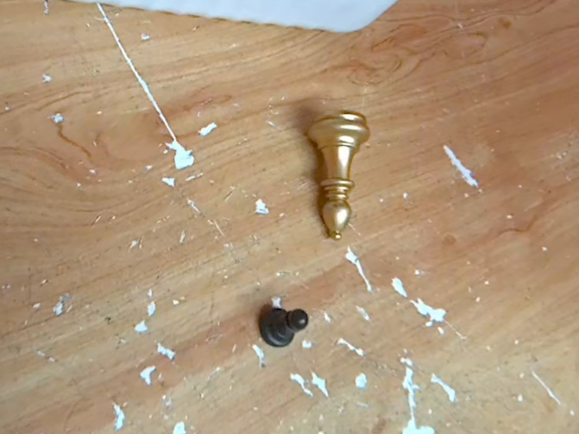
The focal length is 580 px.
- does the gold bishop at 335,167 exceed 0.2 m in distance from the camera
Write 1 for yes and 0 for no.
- 1
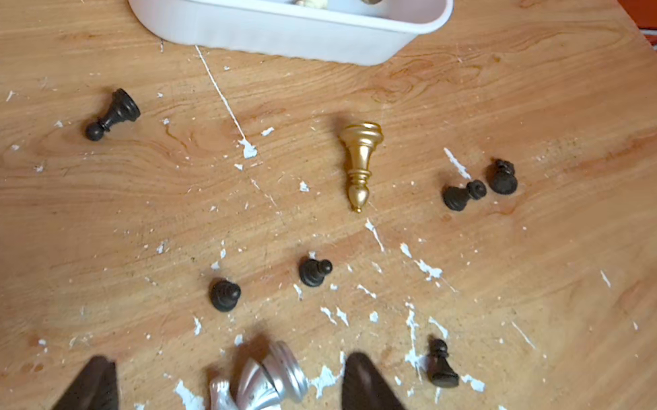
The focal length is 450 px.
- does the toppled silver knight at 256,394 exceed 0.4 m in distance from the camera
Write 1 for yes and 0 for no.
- 0
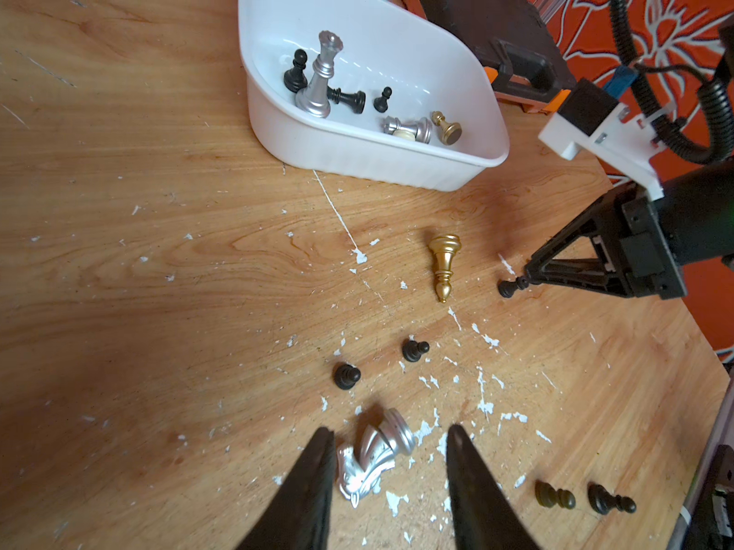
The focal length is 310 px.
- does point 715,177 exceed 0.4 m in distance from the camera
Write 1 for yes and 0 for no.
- 0
